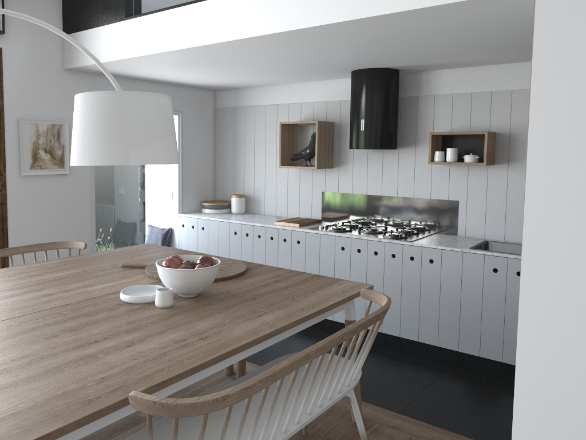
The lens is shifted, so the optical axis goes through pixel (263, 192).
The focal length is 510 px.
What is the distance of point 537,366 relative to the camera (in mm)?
615

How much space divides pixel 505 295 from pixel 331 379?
2138 millimetres

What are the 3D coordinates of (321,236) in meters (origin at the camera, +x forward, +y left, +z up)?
(4.45, -0.51, -0.39)

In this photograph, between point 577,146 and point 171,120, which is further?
point 171,120

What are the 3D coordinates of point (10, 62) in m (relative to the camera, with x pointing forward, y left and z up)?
(4.06, 2.04, 1.05)

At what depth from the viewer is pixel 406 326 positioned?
401cm

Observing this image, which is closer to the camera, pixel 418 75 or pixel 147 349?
pixel 147 349

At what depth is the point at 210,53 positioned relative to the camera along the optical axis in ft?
12.0

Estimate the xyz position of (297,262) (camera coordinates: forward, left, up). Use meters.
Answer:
(4.62, -0.31, -0.63)

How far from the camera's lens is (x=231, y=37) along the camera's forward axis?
321 cm

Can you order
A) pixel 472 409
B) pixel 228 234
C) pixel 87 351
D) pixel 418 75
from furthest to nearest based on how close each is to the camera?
1. pixel 228 234
2. pixel 418 75
3. pixel 472 409
4. pixel 87 351

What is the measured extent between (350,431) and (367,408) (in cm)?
28

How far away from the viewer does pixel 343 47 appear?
3393 mm

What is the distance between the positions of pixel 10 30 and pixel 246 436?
3.70 m

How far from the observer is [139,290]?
253 cm

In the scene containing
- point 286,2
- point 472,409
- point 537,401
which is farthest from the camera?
point 472,409

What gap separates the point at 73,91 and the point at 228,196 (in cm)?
210

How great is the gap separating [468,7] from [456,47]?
3.23ft

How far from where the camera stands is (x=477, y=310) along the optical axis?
12.0ft

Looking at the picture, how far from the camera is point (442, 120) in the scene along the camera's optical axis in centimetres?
430

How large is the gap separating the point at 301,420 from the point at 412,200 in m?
2.98

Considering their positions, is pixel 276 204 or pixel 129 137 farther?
pixel 276 204

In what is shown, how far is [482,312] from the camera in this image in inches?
143
